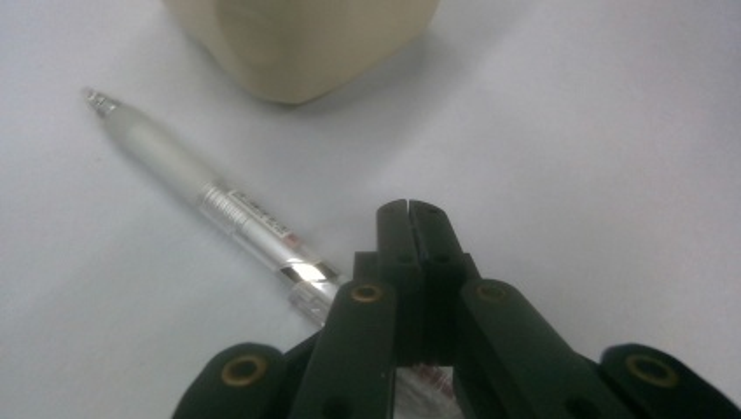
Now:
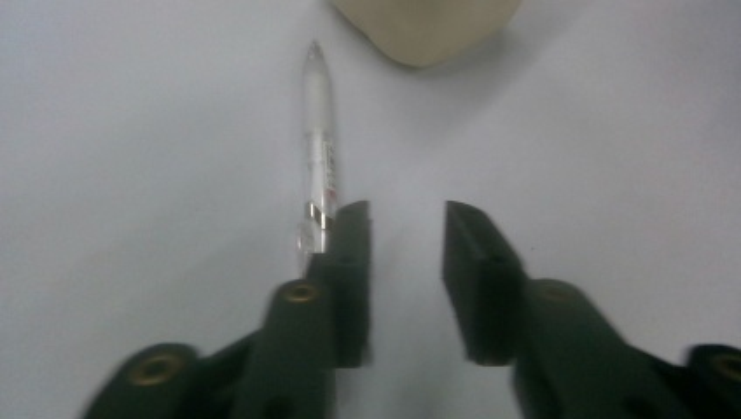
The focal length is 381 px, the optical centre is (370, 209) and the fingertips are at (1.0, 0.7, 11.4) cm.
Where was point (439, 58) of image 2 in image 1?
[324, 89]
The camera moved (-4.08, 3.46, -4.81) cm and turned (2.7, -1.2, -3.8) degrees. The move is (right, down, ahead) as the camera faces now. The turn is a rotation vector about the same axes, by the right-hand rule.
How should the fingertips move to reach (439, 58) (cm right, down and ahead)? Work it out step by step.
In image 1: (324, 89)
Lens distortion: small
With the camera's turn undone = (324, 89) rotated by (-2.7, 1.2, 3.8) degrees = (340, 106)
Shift in x = 340 − 439 = -99 px
Pixels from centre = 340 − 370 = -30 px
Depth = (focal length × move right − pixels from centre × move ahead) ÷ shift = (381 × (-4.08) − (-30) × (-4.81)) ÷ (-99) = (-1554.48 − 144.3) ÷ (-99) = -1698.78 ÷ (-99) = 17.2 cm
Right of the camera = (x − centre x) × depth ÷ focal length = (439 − 370) × 17.2 ÷ 381 = 3.1 cm
Down from the camera = (y − centre y) × depth ÷ focal length = (58 − 209) × 17.2 ÷ 381 = -6.8 cm
From the fingertips = (right, down, depth) − fingertips = (3.1, -6.8, 17.2) − (1.0, 0.7, 11.4) = (2.1, -7.5, 5.8) cm
Between the fingers? no
